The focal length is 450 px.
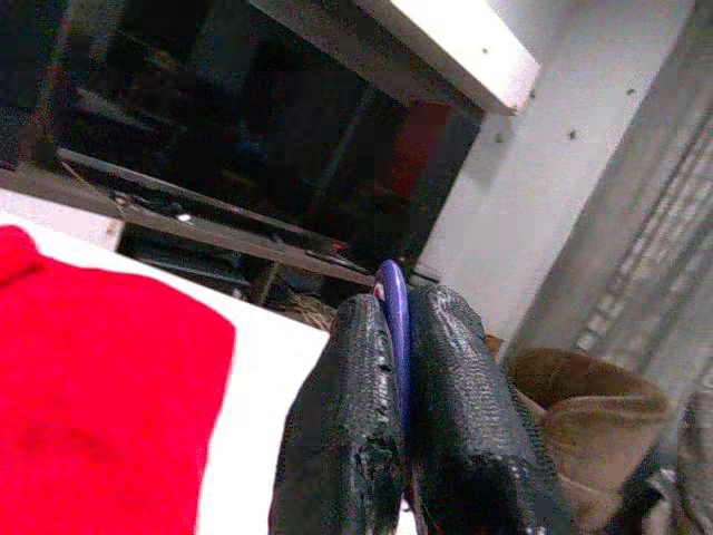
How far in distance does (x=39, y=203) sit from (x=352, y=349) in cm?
139.4

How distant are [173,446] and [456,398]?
0.255m

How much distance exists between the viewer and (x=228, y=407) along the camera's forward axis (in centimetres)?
37.2

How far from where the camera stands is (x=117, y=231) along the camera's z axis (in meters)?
1.301

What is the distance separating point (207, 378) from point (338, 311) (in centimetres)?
31.9

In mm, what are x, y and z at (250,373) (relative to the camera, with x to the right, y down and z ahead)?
(-105, 108, 438)

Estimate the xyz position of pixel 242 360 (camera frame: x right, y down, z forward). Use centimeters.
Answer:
(-11.8, 10.0, 45.8)

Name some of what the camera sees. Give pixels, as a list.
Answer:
- thin purple hanger [391, 323]

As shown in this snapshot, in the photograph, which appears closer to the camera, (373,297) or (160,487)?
(373,297)

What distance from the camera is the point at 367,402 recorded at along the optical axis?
0.061m

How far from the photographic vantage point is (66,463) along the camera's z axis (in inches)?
8.53

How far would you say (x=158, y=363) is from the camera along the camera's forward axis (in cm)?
34.1

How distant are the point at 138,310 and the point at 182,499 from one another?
8.91 inches

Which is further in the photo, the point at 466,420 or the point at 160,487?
the point at 160,487

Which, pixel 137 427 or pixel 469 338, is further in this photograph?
pixel 137 427

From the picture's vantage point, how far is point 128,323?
38.1 centimetres

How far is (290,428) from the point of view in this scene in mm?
66

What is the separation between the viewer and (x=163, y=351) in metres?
0.362
